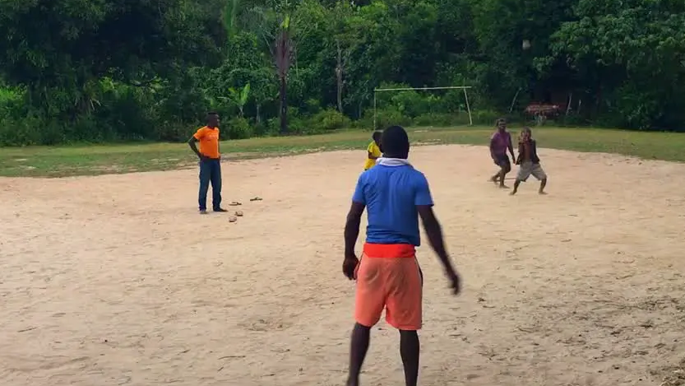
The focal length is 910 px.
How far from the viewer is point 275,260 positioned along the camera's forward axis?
10.1m

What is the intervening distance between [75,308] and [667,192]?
1018cm

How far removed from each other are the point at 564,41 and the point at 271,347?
94.1 feet

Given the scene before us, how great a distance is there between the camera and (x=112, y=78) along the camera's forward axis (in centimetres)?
3455

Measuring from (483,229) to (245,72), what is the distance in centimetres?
3035

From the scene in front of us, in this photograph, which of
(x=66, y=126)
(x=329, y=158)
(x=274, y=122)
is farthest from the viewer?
(x=274, y=122)

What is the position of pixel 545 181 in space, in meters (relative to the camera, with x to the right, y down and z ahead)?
(3.29, -0.19, 14.89)

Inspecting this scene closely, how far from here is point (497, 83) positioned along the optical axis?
36926 millimetres

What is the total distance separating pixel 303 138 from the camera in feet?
110

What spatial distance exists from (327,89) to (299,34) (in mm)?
3087

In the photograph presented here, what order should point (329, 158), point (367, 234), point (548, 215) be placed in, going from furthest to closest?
point (329, 158) → point (548, 215) → point (367, 234)

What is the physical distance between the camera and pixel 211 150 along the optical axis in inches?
547

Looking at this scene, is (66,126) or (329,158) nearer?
(329,158)

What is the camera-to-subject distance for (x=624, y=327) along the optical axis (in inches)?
274

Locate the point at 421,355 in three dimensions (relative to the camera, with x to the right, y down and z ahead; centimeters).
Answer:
(55, 112, 641)

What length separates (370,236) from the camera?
5.26 m

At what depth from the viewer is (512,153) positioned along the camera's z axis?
635 inches

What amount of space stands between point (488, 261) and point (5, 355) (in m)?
5.03

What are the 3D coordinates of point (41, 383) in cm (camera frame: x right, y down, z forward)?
(-196, 123, 597)

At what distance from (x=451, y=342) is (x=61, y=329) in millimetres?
3120

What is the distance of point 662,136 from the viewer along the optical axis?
2862 cm

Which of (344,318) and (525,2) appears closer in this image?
(344,318)

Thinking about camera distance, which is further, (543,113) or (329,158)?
(543,113)
